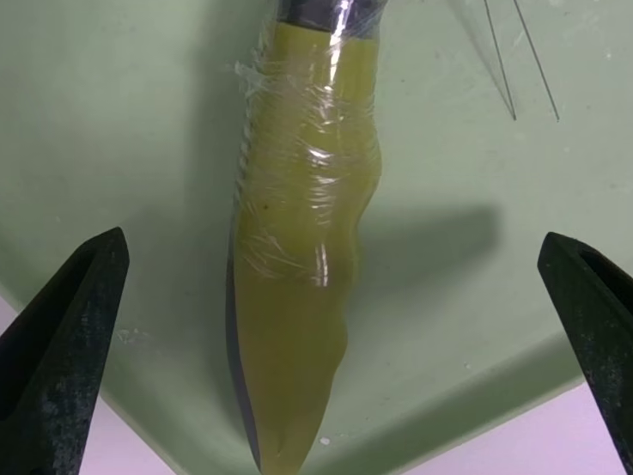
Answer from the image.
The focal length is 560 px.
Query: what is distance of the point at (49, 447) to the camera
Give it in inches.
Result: Around 3 in.
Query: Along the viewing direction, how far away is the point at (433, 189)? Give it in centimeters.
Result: Around 14 cm.
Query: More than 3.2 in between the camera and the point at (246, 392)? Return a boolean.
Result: True
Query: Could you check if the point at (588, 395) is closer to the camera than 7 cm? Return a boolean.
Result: False
